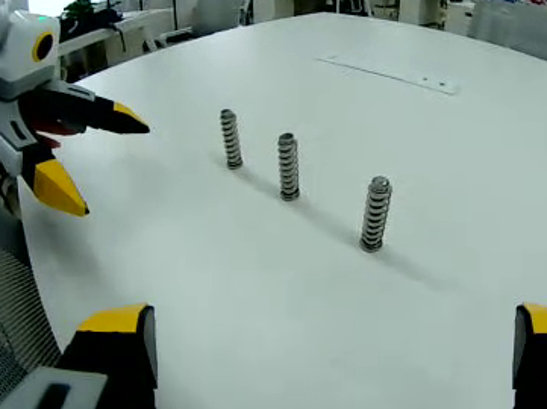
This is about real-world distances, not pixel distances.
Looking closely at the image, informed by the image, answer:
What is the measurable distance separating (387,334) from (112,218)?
0.811 ft

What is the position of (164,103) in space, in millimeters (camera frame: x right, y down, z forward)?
(-181, -153, 472)

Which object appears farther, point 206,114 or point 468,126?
point 206,114

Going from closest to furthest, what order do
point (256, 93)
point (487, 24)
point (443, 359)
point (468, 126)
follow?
point (443, 359) < point (468, 126) < point (256, 93) < point (487, 24)

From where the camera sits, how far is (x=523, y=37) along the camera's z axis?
2.830 feet

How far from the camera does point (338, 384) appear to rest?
0.15 m

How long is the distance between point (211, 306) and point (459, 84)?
20.94 inches

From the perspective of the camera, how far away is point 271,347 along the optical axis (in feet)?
0.58

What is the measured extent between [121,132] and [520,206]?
15.99 inches

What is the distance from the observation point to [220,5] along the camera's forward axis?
2360mm

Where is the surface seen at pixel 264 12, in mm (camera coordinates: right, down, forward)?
(-213, -2443, 3575)

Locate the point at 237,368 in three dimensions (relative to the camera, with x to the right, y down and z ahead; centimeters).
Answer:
(-2.5, 9.6, 16.8)

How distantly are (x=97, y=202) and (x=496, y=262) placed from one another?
1.193ft

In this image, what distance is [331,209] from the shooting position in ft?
0.85

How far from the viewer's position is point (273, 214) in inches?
10.36

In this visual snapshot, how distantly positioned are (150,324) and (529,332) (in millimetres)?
131

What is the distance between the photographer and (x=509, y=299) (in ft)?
0.55

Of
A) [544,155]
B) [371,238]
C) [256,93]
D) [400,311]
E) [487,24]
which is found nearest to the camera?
[400,311]

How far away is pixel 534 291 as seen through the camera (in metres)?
0.17

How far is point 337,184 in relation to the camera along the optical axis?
286 mm

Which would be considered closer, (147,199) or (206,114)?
(147,199)

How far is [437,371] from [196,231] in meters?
0.20

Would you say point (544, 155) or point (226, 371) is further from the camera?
point (544, 155)
